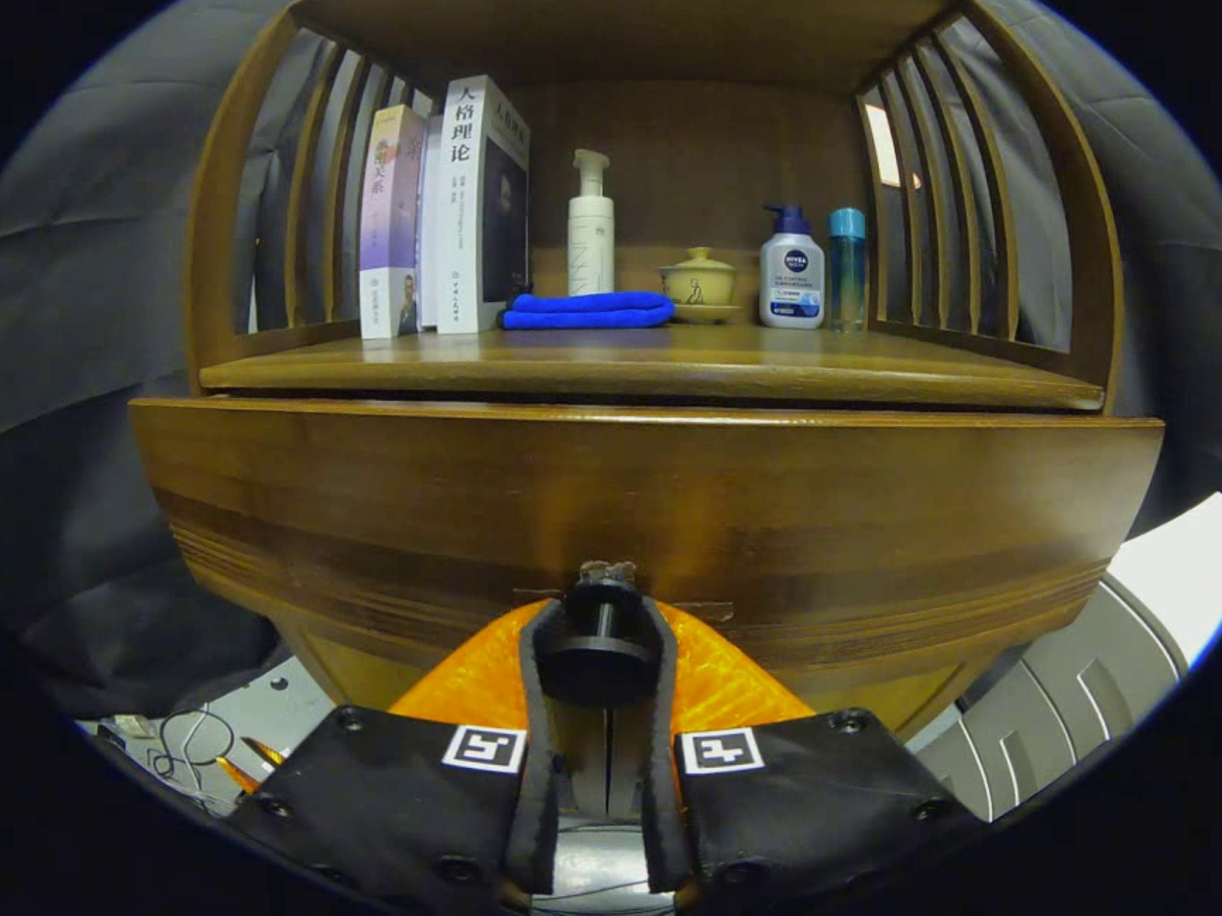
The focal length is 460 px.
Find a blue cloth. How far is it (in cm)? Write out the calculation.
Pixel: (617, 311)
Opposite edges: (504, 311), (673, 309)
Span in the image = √((673 - 504)² + (311 - 309)²) = 169 px
True span ≈ 13.3 cm
Depth = focal length · true span / span in the image = 460 · 13.3 / 169 = 36.2 cm
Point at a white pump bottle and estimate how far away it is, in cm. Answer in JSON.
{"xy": [591, 208], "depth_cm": 37.6}
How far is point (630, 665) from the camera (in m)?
0.111
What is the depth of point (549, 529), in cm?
15.4
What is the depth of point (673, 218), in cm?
45.9
